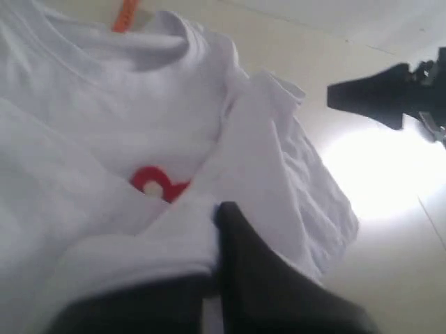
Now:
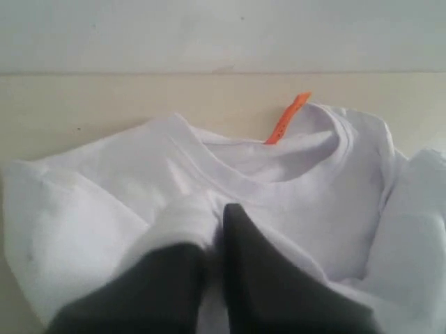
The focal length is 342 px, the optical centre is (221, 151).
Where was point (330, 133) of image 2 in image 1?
[181, 39]
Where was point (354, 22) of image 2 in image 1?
out of view
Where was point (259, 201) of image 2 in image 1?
[103, 83]
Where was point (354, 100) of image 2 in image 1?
[215, 26]
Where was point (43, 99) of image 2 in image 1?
out of view
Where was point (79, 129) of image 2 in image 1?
out of view
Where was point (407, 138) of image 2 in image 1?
[254, 68]
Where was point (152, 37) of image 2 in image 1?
out of view
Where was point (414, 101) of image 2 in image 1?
[268, 42]
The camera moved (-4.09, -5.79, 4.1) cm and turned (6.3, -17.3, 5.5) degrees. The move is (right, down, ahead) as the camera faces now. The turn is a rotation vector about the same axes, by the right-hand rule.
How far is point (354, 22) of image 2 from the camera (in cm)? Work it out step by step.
In image 1: out of view, so can't triangulate
Depth ≈ 33.9 cm
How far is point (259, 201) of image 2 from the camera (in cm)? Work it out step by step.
In image 1: (103, 83)
Lens distortion: small
With the camera's turn undone = (103, 83) rotated by (-6.3, 17.3, -5.5) degrees = (208, 130)
Parallax in y = 130 - 201 = -71 px
Pixels from centre = 130 - 151 = -21 px
Depth = (focal length * move down - pixels from centre * move ahead) / parallax = (342 * (-5.79) - (-21) * 4.1) / (-71) = (-1980.18 - (-86.1)) / (-71) = -1894.08 / (-71) = 26.7 cm
